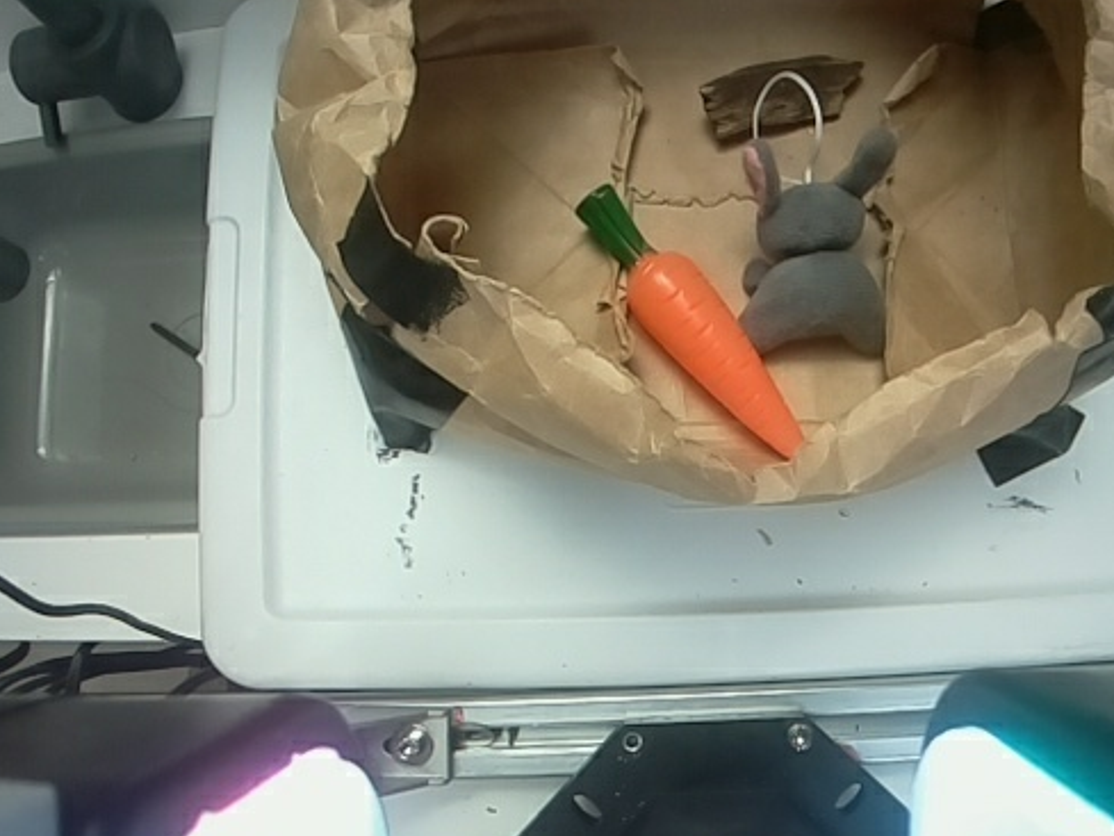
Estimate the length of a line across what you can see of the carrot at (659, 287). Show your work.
True size ≈ 11.8 cm
Edge pixels: (577, 206), (798, 426)
Size in the image = sqrt((798 - 577)^2 + (426 - 206)^2) = 312 px
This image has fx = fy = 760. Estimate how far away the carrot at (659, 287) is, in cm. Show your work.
Distance from the camera = focal length * true size / size in the image = 760 * 11.8 / 312 = 28.7 cm
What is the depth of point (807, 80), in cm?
29.5
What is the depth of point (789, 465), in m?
0.168
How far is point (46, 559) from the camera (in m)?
0.299
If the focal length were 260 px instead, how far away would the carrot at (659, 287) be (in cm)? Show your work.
Distance from the camera = focal length * true size / size in the image = 260 * 11.8 / 312 = 9.8 cm
